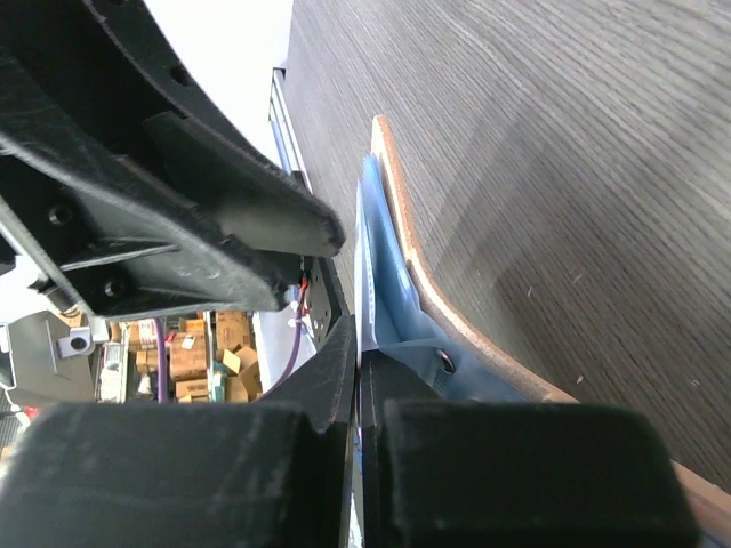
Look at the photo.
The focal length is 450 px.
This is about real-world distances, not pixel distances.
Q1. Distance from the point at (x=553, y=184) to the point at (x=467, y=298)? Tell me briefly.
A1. approx 68 mm

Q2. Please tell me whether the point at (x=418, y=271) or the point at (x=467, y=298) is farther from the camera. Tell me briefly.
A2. The point at (x=467, y=298) is farther.

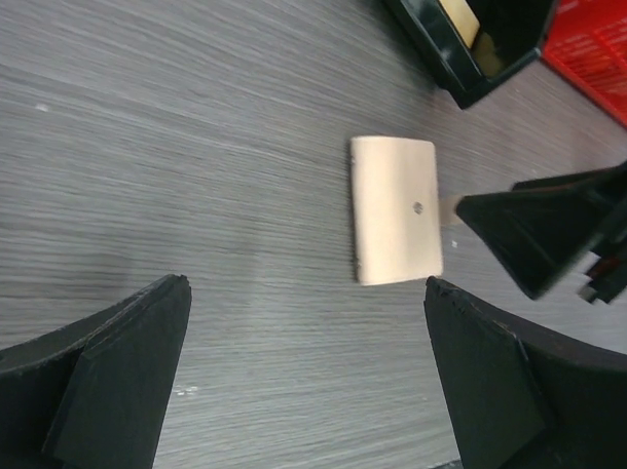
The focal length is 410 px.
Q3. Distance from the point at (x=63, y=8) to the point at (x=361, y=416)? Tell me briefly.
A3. approx 299 mm

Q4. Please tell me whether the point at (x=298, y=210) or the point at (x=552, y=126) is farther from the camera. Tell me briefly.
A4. The point at (x=552, y=126) is farther.

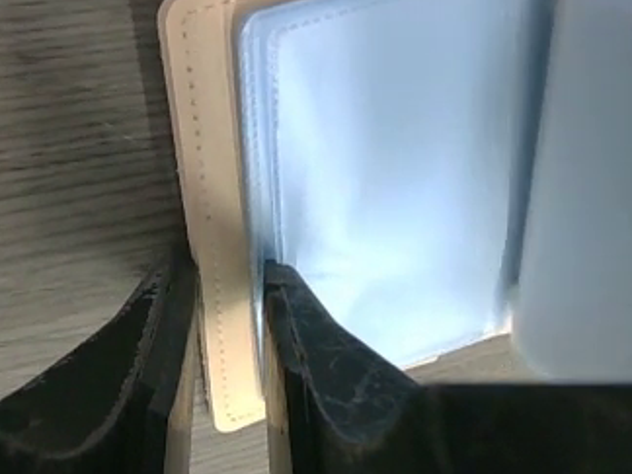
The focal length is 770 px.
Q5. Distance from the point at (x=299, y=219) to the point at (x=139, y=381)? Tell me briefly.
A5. approx 70 mm

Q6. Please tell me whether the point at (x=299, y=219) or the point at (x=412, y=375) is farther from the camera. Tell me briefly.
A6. The point at (x=412, y=375) is farther.

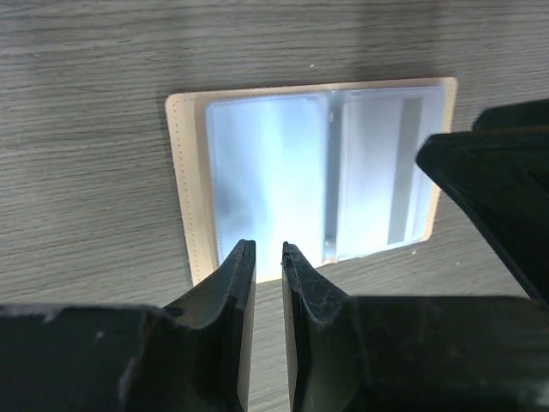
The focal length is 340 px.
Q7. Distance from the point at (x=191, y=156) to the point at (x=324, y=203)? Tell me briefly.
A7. approx 76 mm

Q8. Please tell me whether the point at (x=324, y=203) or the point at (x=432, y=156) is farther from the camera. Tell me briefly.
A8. The point at (x=324, y=203) is farther.

